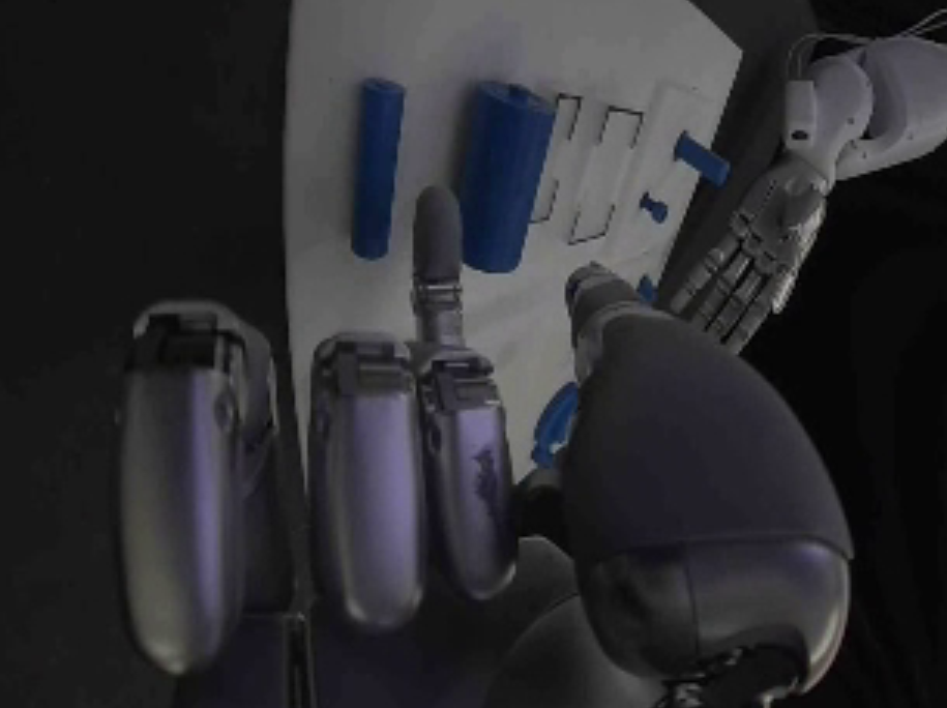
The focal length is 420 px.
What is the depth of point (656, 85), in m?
0.247
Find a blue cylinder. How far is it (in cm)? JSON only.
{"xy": [510, 122], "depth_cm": 14.3}
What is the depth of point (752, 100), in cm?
42.3
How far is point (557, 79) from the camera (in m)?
0.180
